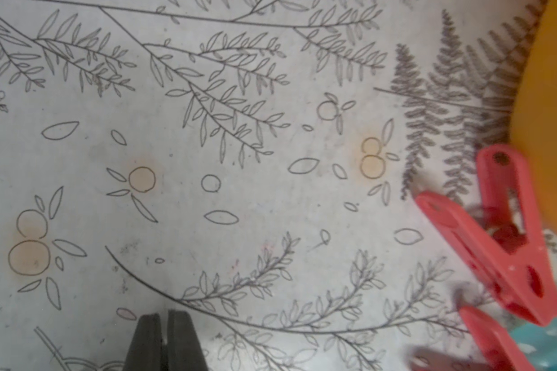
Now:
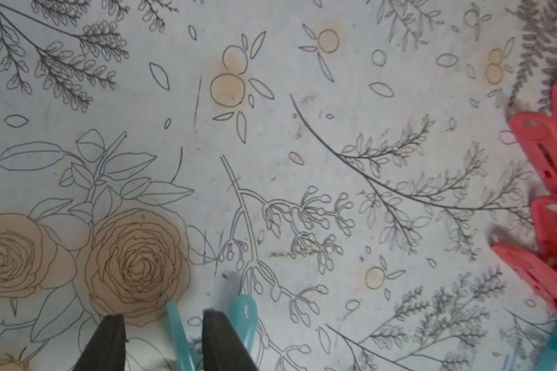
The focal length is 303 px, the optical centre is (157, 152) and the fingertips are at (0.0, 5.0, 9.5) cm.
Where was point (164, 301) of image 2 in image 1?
out of view
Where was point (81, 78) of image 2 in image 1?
out of view
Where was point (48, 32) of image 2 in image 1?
out of view
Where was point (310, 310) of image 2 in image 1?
out of view
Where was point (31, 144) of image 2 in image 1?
out of view
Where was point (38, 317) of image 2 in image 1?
out of view
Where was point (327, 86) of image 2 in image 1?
[150, 229]
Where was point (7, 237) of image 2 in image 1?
out of view
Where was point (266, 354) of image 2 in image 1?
out of view
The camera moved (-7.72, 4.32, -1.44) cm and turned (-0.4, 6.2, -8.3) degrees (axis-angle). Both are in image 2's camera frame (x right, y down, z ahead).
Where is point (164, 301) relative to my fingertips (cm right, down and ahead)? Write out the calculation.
Same point in image 1: out of view, so can't triangulate
Depth by eye ≈ 10.4 cm
Right of the camera ≈ 0.3 cm
Down from the camera ≈ 4.8 cm
Offset = (right, down, depth) − fingertips = (0.3, 4.8, 10.4) − (0.0, 5.0, 9.5) = (0.3, -0.2, 0.9) cm
Between the fingers? maybe
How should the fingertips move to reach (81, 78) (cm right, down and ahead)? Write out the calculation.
Same point in image 1: out of view, so can't triangulate
Depth by eye ≈ 9.5 cm
Right of the camera = (x − centre x) × depth ÷ focal length = (81 − 157) × 9.5 ÷ 303 = -2.4 cm
Down from the camera = (y − centre y) × depth ÷ focal length = (78 − 152) × 9.5 ÷ 303 = -2.3 cm
Offset = (right, down, depth) − fingertips = (-2.4, -2.3, 9.5) − (0.0, 5.0, 9.5) = (-2.4, -7.3, 0.0) cm
Between the fingers? no
